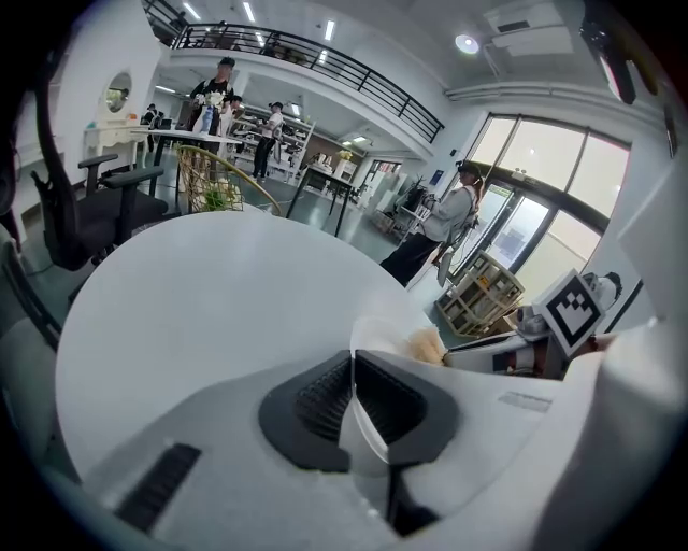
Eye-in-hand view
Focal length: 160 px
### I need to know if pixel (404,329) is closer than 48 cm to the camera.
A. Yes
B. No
A. Yes

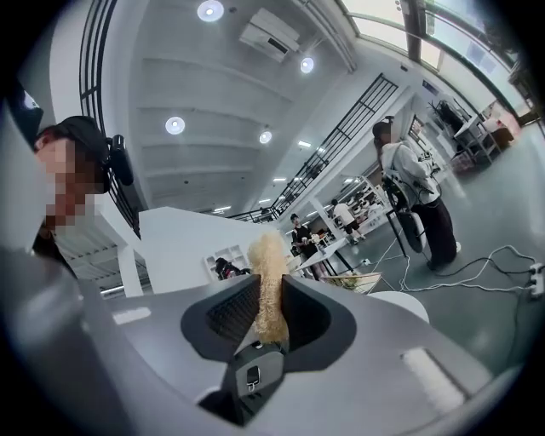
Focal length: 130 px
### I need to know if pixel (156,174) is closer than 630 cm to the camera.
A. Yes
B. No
A. Yes

